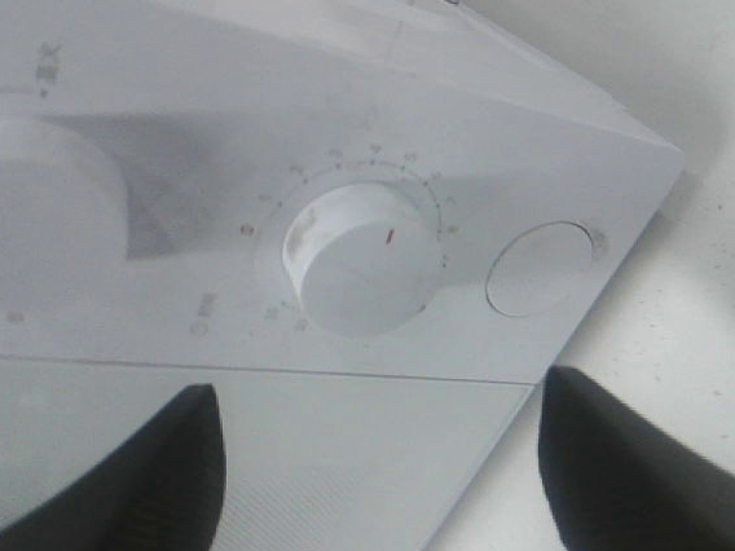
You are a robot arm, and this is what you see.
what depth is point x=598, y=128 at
Point x=598, y=128 sits about 17.1 cm away.

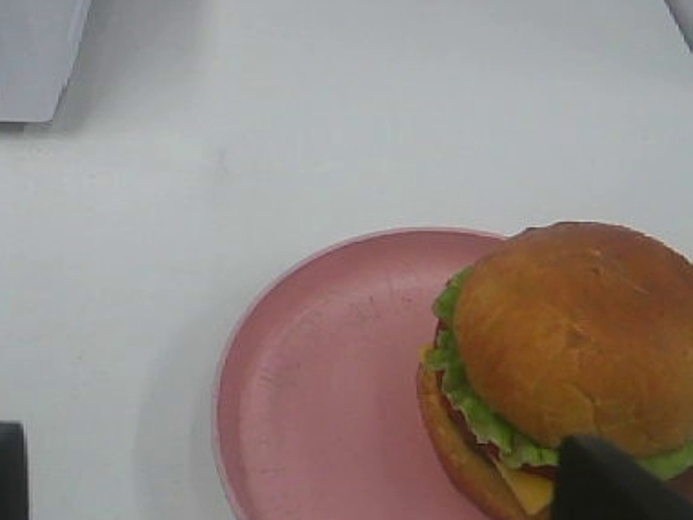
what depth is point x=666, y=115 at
Point x=666, y=115 sits about 55.5 cm away.

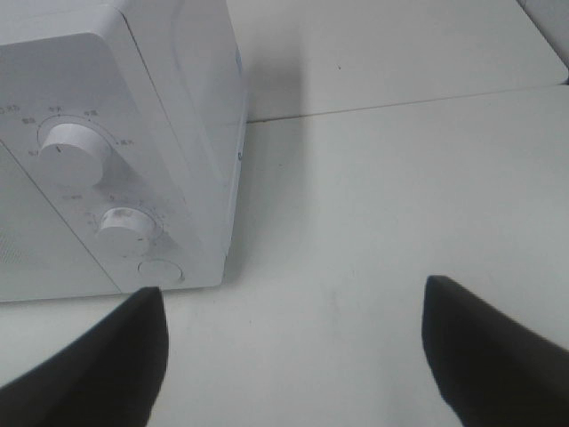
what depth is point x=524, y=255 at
Point x=524, y=255 sits about 39.1 cm away.

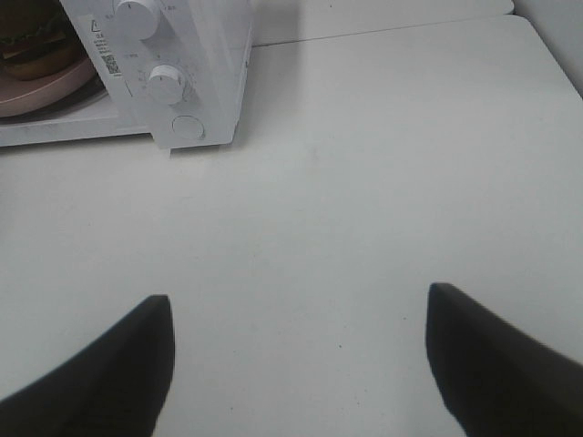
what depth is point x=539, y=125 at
Point x=539, y=125 sits about 51.7 cm away.

